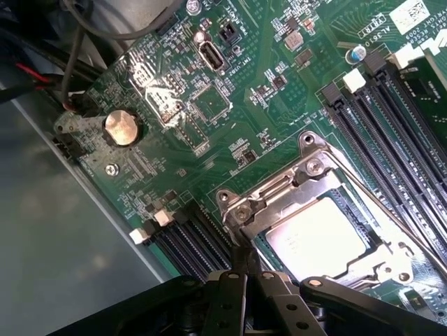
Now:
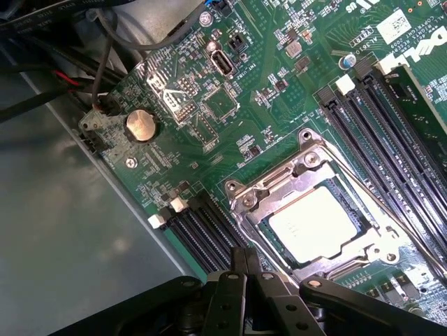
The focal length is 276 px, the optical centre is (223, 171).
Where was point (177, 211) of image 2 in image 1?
[161, 224]
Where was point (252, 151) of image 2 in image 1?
[247, 157]
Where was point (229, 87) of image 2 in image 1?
[220, 85]
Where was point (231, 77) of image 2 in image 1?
[223, 73]
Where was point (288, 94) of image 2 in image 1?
[288, 93]
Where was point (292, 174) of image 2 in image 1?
[293, 183]
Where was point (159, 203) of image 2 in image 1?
[143, 214]
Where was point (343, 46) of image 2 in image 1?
[350, 37]
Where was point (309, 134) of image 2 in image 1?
[311, 137]
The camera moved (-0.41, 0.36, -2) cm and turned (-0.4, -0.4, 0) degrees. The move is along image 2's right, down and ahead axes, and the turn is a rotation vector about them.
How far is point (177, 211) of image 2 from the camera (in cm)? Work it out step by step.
Same point in image 1: (161, 224)
Lens distortion: small
Corrected for the turn = (161, 224) rotated by (0.4, 0.4, 0) degrees = (163, 222)
Disparity in x = 163 - 177 = -14 px
Pixels from centre = 163 - 223 = -60 px
Depth = (focal length * move right - pixels from centre * move ahead) / disparity = (276 * (-0.41) - (-60) * (-2)) / (-14) = (-113.16 - 120) / (-14) = -233.16 / (-14) = 16.7 cm
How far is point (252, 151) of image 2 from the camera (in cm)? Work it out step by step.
Same point in image 1: (247, 157)
Lens distortion: small
Corrected for the turn = (247, 157) rotated by (0.4, 0.4, 0) degrees = (249, 155)
Disparity in y = 155 - 151 = 4 px, too small to triangulate
Estimated depth ~ 17.1 cm
